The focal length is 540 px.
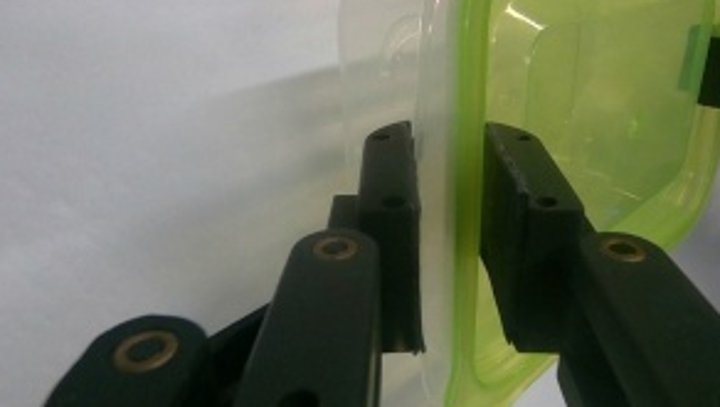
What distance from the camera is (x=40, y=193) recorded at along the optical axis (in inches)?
4.52

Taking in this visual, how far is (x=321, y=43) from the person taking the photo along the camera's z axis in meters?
0.160

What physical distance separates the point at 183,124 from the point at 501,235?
0.083 meters

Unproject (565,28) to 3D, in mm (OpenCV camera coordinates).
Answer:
(62, -53, 155)

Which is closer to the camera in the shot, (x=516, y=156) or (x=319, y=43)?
(x=516, y=156)

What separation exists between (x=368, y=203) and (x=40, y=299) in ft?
0.237

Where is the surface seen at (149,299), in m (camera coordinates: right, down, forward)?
(-0.045, 0.021, 0.122)

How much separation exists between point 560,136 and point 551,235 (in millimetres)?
106

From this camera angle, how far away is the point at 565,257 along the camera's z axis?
79 mm

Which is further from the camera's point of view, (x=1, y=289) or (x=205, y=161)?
(x=205, y=161)

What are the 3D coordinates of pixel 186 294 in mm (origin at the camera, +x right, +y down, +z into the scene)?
(-39, 21, 126)

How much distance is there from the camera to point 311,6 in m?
0.160

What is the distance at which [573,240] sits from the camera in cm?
7.8

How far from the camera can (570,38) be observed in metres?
0.157

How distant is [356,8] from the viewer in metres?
0.163

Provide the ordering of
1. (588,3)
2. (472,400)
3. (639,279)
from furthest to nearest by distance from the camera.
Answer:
1. (588,3)
2. (472,400)
3. (639,279)

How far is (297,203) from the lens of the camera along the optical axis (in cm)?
14.6

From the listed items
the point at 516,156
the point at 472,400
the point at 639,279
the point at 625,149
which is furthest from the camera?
the point at 625,149

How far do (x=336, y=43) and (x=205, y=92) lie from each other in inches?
1.80

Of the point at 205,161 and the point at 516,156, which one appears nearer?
the point at 516,156

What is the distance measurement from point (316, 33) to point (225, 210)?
0.061 metres

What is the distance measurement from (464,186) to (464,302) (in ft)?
0.079

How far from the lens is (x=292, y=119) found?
150mm
